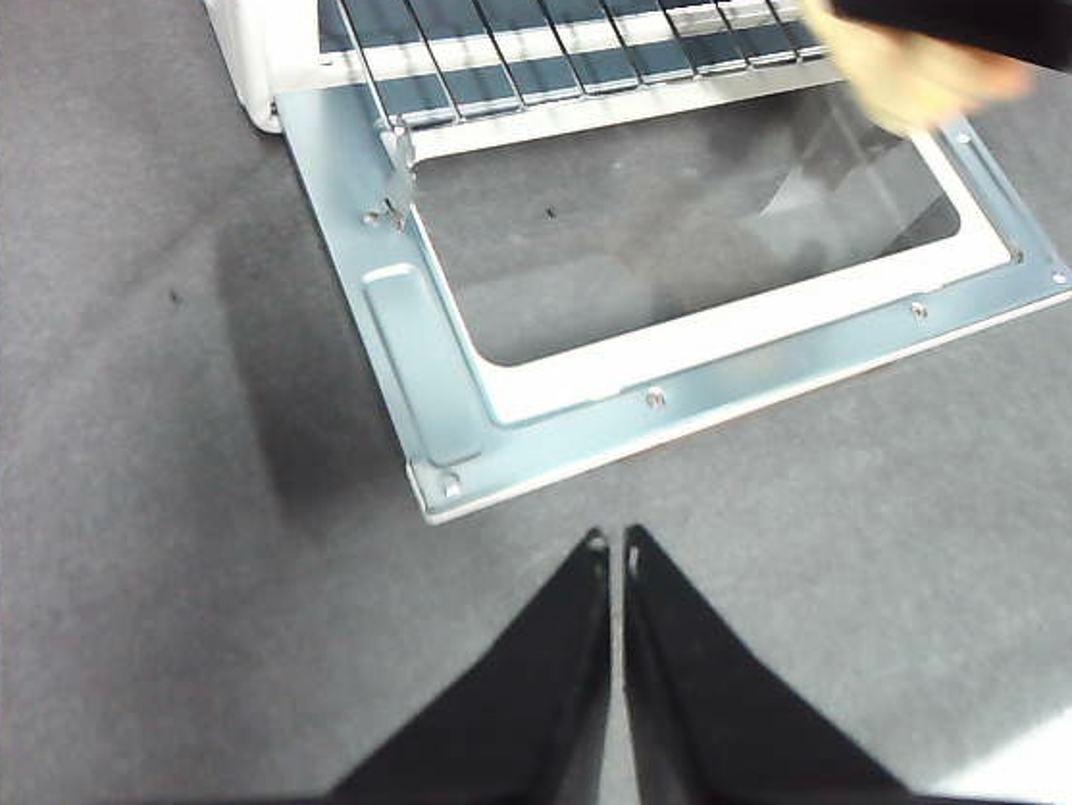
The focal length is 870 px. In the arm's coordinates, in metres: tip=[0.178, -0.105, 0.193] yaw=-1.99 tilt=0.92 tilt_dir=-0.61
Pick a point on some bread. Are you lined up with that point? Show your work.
Bread: pixel (901, 70)
Going straight down, the gripper lands at: (487, 704)
Offset right in the image ≈ 0.100 m
Offset up in the image ≈ 0.165 m
Image right, in the arm's axes = (cos(yaw), sin(yaw)) = (cos(-1.99), sin(-1.99)) = (-0.407, -0.913)
Image up, in the arm's axes = (-sin(yaw), cos(yaw)) = (0.913, -0.407)
Move = offset right × image right + offset up × image up = 0.100 × (-0.407, -0.913) + 0.165 × (0.913, -0.407) = (0.110, -0.158) m
New position = tip + move = (0.178, -0.105) + (0.110, -0.158) = (0.288, -0.263) m
Distance to move = √(0.110² + (-0.158)²) = 0.193 m
Lined up (within 0.02 m)? 0.193 ≥ 0.02, so no
